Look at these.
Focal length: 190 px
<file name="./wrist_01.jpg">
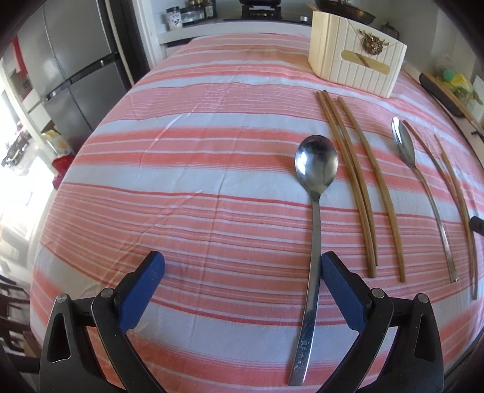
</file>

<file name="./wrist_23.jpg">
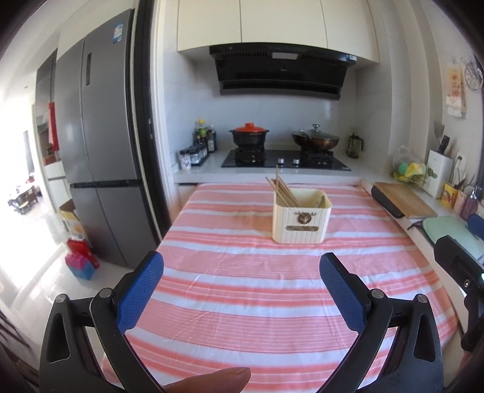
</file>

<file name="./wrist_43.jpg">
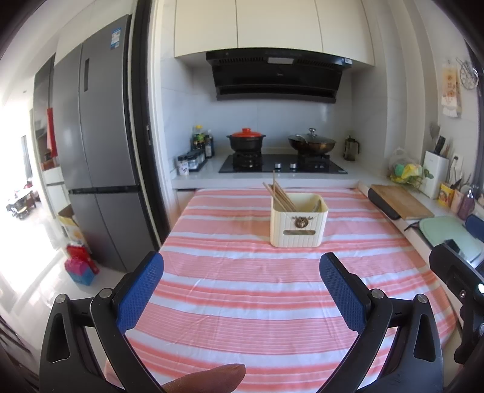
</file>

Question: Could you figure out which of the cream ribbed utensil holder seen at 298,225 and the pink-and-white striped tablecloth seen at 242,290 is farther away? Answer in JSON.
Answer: {"value": "cream ribbed utensil holder"}

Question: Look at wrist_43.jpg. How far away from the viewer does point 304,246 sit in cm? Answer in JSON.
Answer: {"value_cm": 52.8}

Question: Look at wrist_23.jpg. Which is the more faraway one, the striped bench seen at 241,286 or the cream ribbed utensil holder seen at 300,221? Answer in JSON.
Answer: {"value": "cream ribbed utensil holder"}

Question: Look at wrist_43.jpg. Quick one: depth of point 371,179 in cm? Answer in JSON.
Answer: {"value_cm": 86.7}

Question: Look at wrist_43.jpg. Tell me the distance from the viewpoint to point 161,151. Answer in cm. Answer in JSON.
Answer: {"value_cm": 84.3}

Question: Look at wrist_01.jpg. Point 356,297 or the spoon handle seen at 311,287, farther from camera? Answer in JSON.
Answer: {"value": "spoon handle seen at 311,287"}

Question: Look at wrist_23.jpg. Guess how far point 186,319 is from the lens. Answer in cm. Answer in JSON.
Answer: {"value_cm": 32.0}

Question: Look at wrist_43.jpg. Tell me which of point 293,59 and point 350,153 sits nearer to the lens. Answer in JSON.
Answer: {"value": "point 293,59"}

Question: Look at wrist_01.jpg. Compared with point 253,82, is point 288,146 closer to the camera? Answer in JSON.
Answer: {"value": true}

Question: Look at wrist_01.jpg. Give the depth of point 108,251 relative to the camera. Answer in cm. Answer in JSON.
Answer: {"value_cm": 11.4}

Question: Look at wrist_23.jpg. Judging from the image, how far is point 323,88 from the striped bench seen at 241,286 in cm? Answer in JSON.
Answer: {"value_cm": 134.0}

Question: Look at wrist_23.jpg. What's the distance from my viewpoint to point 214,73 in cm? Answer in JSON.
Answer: {"value_cm": 117.2}

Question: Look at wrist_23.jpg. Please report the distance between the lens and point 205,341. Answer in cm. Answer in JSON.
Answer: {"value_cm": 27.6}

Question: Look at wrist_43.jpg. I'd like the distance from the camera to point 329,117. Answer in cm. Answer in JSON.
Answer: {"value_cm": 125.4}

